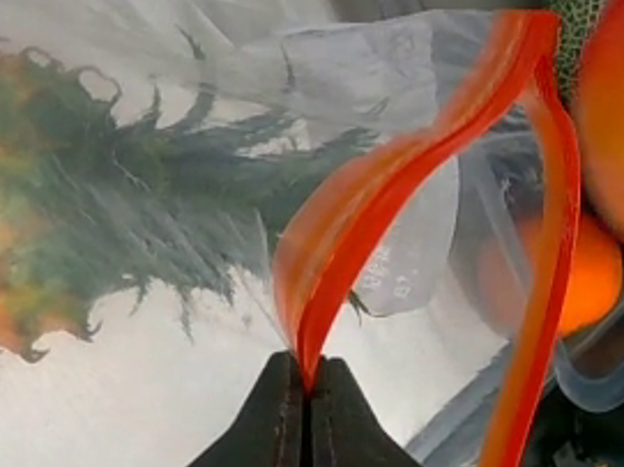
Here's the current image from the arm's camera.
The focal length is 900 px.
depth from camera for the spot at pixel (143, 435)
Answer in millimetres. Around 407 millimetres
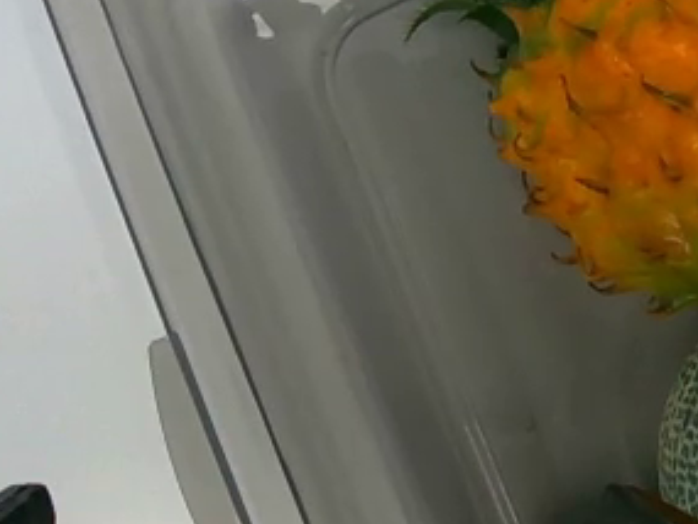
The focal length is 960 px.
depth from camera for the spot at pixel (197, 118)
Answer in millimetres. Around 374 millimetres
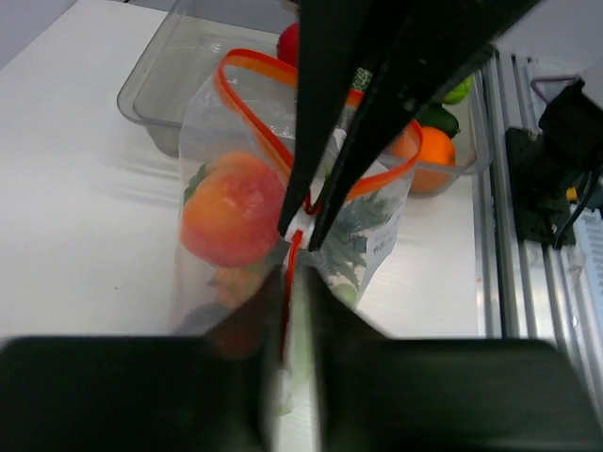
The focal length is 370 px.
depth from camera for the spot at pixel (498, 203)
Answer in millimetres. Around 481 millimetres
